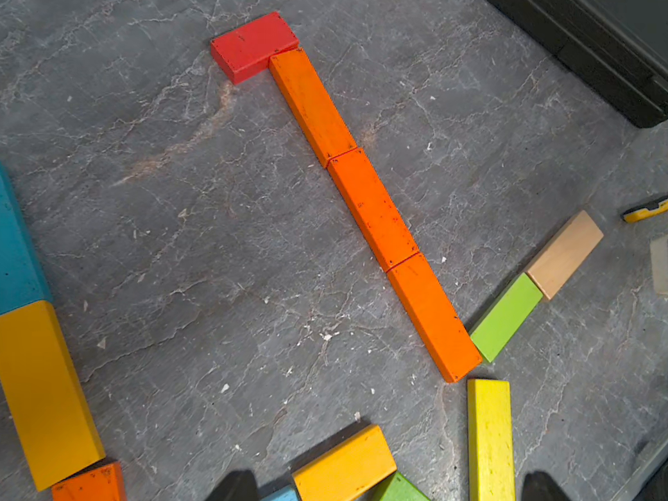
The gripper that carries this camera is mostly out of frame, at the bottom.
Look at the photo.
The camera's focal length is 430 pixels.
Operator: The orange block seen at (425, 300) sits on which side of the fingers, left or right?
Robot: It's right for the orange block seen at (425, 300).
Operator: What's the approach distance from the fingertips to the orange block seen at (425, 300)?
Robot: Close to 20.4 centimetres.
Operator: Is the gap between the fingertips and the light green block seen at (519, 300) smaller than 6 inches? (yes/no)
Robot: No
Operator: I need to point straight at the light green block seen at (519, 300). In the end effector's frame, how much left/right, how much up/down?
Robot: Go 10.7 centimetres to the right and 9.8 centimetres down.
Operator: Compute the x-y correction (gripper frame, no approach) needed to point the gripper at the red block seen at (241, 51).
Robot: The alignment correction needed for the red block seen at (241, 51) in the tool frame is 10.8 centimetres to the left and 6.9 centimetres up.
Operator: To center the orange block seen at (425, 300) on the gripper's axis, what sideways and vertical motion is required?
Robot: Aligning the claw with the orange block seen at (425, 300) in the tool frame takes 3.0 centimetres to the right and 8.3 centimetres down.
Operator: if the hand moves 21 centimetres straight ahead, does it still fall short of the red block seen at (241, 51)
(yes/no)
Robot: Yes
